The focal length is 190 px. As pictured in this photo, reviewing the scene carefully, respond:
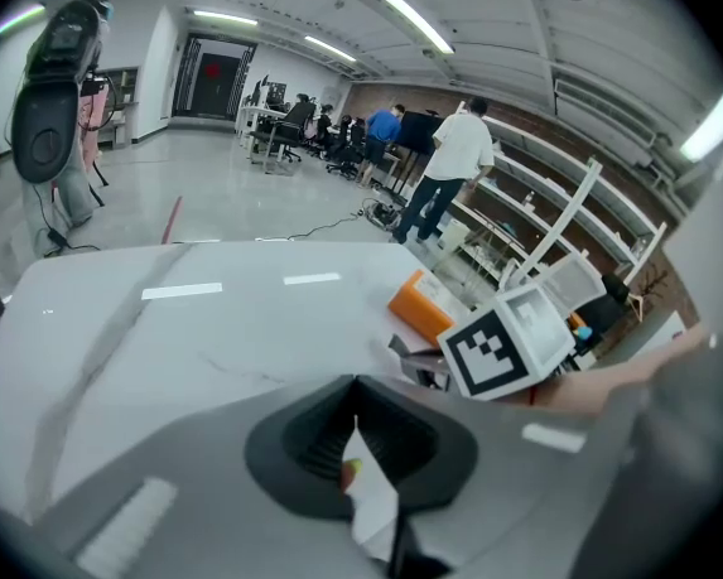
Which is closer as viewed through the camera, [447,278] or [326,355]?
[326,355]

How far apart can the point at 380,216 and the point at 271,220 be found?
1.224 metres

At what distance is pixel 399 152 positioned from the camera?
11.132 feet

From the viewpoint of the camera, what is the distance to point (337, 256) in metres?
0.436

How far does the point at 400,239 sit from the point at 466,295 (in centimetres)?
83.9

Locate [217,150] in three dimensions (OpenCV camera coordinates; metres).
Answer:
(-2.109, -2.050, 1.983)

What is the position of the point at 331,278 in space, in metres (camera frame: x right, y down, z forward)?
(-0.060, -0.022, 0.374)

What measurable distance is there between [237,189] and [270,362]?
1.796 meters

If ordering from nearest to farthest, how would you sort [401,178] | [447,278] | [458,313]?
[458,313]
[447,278]
[401,178]

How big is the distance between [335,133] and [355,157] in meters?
1.466

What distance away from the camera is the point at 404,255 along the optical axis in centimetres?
60.0

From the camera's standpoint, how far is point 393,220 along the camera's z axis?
6.791 feet

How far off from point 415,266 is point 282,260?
39.6 centimetres

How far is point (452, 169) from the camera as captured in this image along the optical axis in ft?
4.380

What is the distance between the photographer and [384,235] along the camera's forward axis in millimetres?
1873

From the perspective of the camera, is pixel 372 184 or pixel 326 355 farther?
pixel 372 184

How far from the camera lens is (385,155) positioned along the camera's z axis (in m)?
3.284

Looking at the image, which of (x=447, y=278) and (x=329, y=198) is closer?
(x=447, y=278)

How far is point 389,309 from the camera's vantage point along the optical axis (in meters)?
0.382

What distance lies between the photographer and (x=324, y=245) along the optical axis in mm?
450

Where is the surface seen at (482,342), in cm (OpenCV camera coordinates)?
(9.0, 4.0, 12.7)

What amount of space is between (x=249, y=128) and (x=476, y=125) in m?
3.610

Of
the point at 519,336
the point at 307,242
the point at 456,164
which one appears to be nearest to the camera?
the point at 519,336
